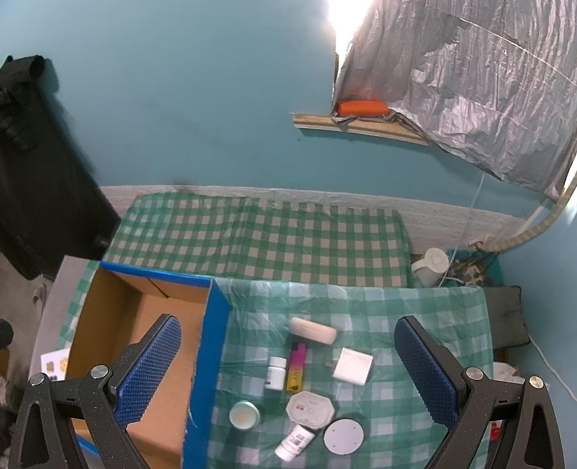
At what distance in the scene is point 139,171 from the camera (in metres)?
0.950

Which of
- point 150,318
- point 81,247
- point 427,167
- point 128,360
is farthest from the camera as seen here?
point 81,247

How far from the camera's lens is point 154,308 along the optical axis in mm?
419

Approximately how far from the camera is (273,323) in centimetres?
40.5

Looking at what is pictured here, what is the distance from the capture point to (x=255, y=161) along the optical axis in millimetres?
862

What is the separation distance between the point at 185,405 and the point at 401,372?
0.351 meters

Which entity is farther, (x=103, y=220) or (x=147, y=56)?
(x=103, y=220)

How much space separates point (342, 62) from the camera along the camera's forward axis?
55.0cm

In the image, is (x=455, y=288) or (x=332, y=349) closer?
(x=332, y=349)

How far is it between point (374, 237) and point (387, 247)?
60 mm

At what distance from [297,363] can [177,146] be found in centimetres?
81.2

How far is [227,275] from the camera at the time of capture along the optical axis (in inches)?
31.64

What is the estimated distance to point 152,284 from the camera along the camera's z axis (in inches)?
15.11

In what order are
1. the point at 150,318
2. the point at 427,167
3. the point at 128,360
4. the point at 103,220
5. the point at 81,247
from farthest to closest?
the point at 103,220 → the point at 81,247 → the point at 427,167 → the point at 150,318 → the point at 128,360

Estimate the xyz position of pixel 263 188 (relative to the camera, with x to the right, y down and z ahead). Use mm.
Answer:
(-95, -173, 969)

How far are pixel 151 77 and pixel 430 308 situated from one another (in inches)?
36.65

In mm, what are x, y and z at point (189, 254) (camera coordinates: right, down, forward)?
(-360, 71, 889)

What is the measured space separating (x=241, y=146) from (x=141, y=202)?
22.00 inches

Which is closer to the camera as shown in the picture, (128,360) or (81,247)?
(128,360)

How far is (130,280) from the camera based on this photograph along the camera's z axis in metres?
0.384

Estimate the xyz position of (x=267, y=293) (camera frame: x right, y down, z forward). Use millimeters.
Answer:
(-36, 101, 434)

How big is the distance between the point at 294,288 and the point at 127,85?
805 mm

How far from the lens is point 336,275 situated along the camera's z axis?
2.703ft
